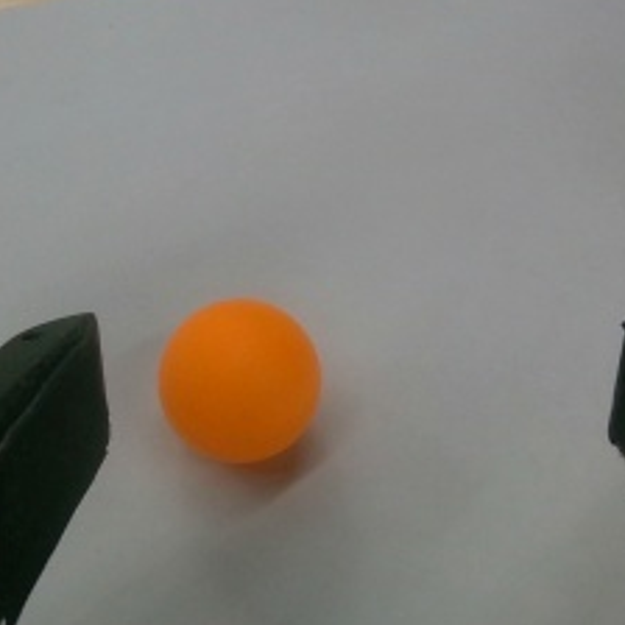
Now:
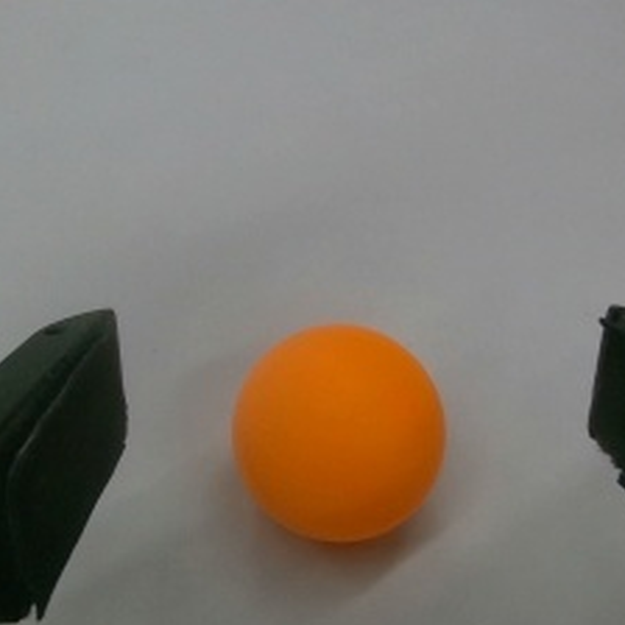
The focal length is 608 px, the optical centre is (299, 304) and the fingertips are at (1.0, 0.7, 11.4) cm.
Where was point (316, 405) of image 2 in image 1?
[219, 359]
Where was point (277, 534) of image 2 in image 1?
[199, 466]
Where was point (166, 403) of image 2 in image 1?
[110, 377]
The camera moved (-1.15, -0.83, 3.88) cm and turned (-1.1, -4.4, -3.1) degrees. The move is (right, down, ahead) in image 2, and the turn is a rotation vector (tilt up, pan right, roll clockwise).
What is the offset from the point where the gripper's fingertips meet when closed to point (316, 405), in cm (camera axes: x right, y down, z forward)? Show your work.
Match in image 1: (219, 359)
Lens distortion: small
Without the rotation = (219, 359) rotated by (1.1, 4.4, 3.1) degrees = (264, 344)
Disparity in y = 344 - 405 = -61 px
Pixels from centre = 344 - 304 = 40 px
Depth = (focal length * move down - pixels from centre * move ahead) / disparity = (608 * (-0.83) - 40 * 3.88) / (-61) = (-504.64 - 155.2) / (-61) = -659.84 / (-61) = 10.8 cm
Right of the camera = (x - centre x) * depth / focal length = (316 - 299) * 10.8 / 608 = 0.3 cm
Down from the camera = (y - centre y) * depth / focal length = (405 - 304) * 10.8 / 608 = 1.8 cm
From the fingertips = (right, down, depth) - fingertips = (0.3, 1.8, 10.8) - (1.0, 0.7, 11.4) = (-0.7, 1.1, -0.6) cm
Between the fingers? yes
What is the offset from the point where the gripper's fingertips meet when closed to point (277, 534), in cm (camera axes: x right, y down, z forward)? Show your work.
Match in image 1: (199, 466)
Lens distortion: small
Without the rotation = (199, 466) rotated by (1.1, 4.4, 3.1) degrees = (239, 448)
Disparity in y = 448 - 534 = -86 px
Pixels from centre = 448 - 304 = 144 px
Depth = (focal length * move down - pixels from centre * move ahead) / disparity = (608 * (-0.83) - 144 * 3.88) / (-86) = (-504.64 - 558.72) / (-86) = -1063.36 / (-86) = 12.4 cm
Right of the camera = (x - centre x) * depth / focal length = (277 - 299) * 12.4 / 608 = -0.4 cm
Down from the camera = (y - centre y) * depth / focal length = (534 - 304) * 12.4 / 608 = 4.7 cm
From the fingertips = (right, down, depth) - fingertips = (-0.4, 4.7, 12.4) - (1.0, 0.7, 11.4) = (-1.4, 4.0, 1.0) cm
Between the fingers? no
